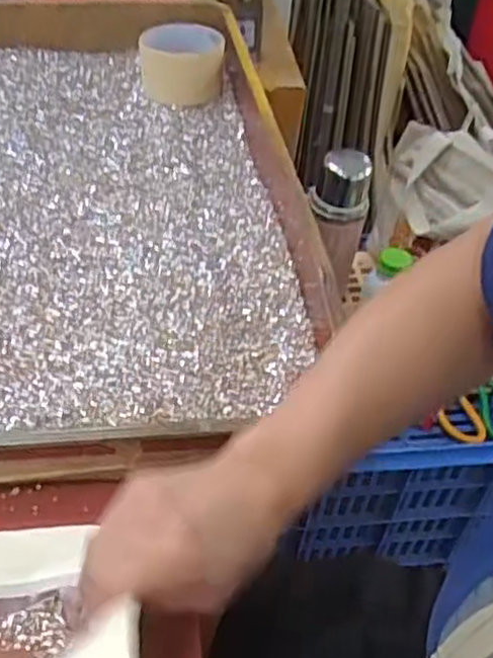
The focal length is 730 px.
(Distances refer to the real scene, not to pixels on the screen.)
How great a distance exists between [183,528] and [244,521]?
3.4cm

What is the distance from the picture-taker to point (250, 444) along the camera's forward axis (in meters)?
0.400

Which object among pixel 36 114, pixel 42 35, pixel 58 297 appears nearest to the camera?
pixel 58 297

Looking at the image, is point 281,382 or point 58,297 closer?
point 281,382

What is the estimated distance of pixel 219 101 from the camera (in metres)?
0.823

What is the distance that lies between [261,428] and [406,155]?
73.7 cm

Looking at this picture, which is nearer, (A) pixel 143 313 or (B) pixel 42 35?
(A) pixel 143 313

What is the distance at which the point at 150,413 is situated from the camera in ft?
1.640

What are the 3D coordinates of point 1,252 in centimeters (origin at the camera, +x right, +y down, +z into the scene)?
(-20.9, -6.3, 61.8)

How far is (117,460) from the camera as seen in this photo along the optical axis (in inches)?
18.08

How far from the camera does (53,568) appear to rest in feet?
1.351

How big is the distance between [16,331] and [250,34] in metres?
0.752

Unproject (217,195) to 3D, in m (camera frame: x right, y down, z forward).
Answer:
(-0.029, -0.119, 0.695)

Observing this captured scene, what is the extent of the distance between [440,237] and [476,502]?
35.5cm

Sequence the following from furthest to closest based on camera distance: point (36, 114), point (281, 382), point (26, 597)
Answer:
point (36, 114)
point (281, 382)
point (26, 597)

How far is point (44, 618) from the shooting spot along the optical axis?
1.282ft

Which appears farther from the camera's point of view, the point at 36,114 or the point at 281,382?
the point at 36,114

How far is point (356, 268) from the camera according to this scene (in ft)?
3.756

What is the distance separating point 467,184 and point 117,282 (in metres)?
0.567

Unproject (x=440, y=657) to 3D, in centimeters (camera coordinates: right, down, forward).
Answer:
(7.8, 13.2, 28.5)

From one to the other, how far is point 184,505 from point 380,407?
135 mm

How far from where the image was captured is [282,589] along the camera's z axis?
0.496 meters

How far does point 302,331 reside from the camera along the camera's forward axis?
1.834 ft
